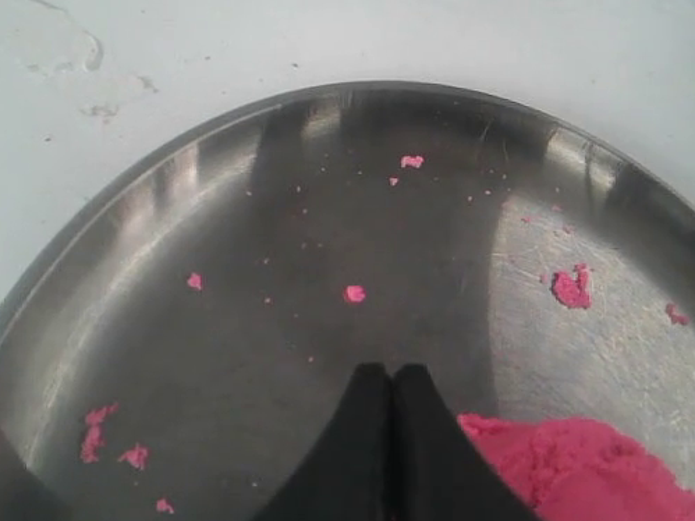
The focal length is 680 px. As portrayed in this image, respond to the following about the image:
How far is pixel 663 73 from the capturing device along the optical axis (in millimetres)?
296

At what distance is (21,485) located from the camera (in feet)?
0.45

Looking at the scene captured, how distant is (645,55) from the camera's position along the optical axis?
29.7cm

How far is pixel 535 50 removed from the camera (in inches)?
10.53

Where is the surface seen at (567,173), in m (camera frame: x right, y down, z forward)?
(0.076, -0.030, 0.231)

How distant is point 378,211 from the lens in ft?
0.66

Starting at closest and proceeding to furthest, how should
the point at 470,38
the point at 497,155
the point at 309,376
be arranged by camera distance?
the point at 309,376, the point at 497,155, the point at 470,38

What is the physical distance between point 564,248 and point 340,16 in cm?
11.0

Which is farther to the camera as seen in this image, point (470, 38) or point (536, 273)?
point (470, 38)

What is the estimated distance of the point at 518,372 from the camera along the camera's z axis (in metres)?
0.20

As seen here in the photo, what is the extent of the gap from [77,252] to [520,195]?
138 mm

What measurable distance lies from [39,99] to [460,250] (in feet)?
0.40

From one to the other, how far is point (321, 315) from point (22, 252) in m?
0.07

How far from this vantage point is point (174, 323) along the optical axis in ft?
0.54

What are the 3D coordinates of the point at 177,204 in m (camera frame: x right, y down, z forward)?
(-0.042, -0.014, 0.173)

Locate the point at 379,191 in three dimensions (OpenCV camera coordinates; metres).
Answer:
(0.010, -0.021, 0.205)

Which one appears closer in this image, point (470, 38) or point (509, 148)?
point (509, 148)

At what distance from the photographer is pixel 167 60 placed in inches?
7.77

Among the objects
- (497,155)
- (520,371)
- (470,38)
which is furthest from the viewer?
(470,38)

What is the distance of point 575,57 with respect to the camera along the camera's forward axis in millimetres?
275

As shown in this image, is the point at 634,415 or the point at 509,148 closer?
the point at 634,415

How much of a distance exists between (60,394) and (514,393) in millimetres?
116

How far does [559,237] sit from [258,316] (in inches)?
4.24
